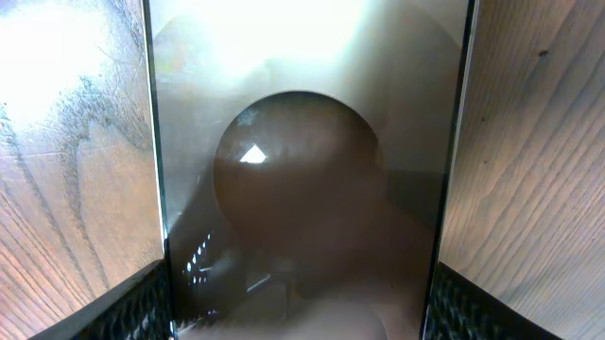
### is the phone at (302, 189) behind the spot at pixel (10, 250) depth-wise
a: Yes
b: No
b

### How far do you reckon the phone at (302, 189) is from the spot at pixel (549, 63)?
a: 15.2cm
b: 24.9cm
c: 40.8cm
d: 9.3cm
a

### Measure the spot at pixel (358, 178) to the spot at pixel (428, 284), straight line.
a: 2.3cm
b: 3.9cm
b

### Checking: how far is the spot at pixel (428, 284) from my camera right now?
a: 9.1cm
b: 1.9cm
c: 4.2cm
a

